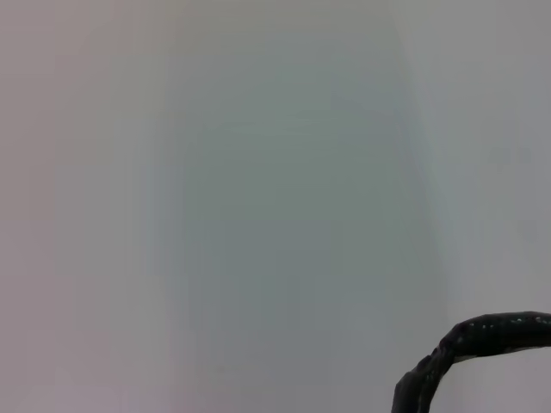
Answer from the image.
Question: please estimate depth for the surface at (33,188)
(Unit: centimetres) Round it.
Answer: 31 centimetres

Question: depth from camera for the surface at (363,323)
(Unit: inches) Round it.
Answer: 16 inches

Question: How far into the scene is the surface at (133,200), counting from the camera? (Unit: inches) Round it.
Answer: 13 inches

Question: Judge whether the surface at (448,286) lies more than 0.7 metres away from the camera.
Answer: no

